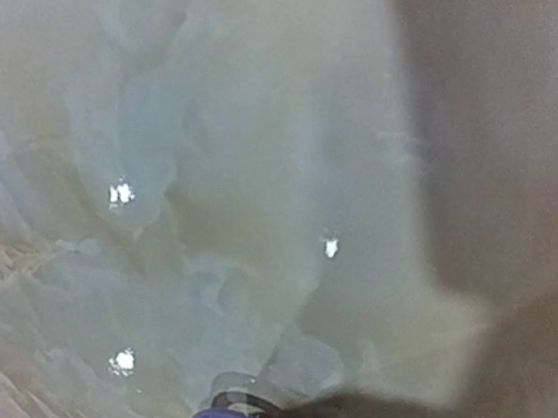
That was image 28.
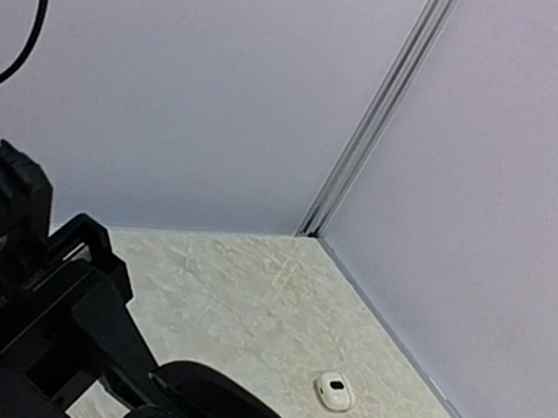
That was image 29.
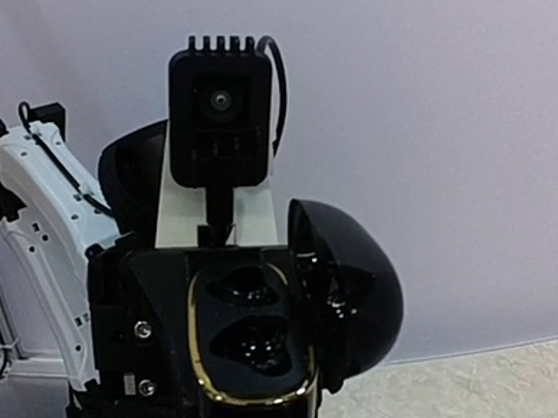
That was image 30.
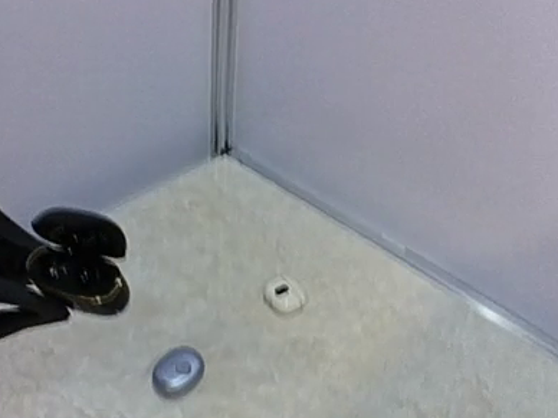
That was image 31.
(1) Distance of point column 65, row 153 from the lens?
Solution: 70.2 centimetres.
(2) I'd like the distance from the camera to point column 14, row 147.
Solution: 62.6 centimetres.
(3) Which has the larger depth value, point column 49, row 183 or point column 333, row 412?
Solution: Point column 49, row 183.
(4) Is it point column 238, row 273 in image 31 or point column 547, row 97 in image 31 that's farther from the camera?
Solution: Point column 238, row 273 in image 31.
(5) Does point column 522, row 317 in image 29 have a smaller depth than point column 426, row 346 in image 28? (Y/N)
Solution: N.
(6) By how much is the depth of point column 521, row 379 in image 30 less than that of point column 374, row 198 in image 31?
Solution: 12.6 centimetres.
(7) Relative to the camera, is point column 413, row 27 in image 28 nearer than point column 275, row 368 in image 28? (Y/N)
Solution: Y.
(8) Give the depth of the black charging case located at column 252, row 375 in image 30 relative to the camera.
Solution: 8.3 centimetres.
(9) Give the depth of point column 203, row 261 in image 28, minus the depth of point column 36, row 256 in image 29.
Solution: -4.0 centimetres.
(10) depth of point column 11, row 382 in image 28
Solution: 14.1 centimetres.
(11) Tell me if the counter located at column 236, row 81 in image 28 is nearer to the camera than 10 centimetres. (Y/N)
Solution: Y.
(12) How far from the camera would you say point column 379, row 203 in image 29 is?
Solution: 83.4 centimetres.
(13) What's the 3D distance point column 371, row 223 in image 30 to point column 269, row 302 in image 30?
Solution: 58.0 centimetres.
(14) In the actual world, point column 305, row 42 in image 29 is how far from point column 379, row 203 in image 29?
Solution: 30.7 centimetres.
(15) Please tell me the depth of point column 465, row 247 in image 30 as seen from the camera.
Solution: 68.9 centimetres.
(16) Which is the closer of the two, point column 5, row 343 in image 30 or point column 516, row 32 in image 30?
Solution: Point column 516, row 32 in image 30.
